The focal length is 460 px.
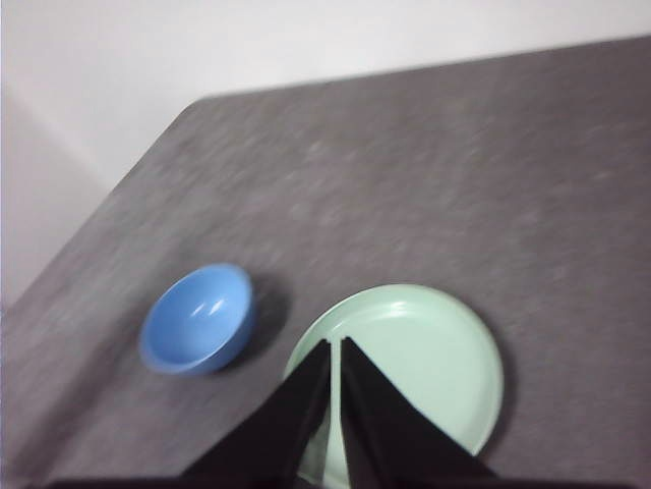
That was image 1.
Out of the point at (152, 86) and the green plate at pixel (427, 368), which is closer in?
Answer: The closer one is the green plate at pixel (427, 368).
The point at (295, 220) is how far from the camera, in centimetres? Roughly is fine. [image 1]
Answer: It's about 64 cm away.
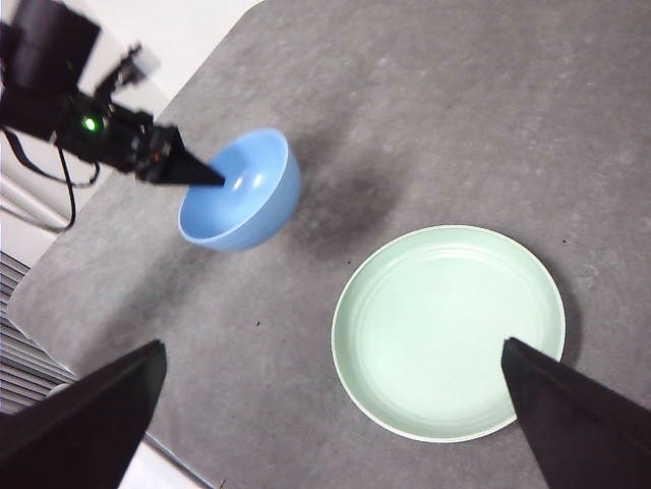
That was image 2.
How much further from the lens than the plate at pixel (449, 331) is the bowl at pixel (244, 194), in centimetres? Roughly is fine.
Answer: The gap is 10 cm.
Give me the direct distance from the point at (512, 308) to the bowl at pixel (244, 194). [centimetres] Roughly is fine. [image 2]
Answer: Close to 30 cm.
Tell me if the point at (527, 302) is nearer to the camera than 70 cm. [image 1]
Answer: Yes
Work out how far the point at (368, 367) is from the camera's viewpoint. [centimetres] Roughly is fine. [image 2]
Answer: It's 42 cm away.
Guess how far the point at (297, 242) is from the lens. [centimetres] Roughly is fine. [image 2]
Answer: Looks like 55 cm.
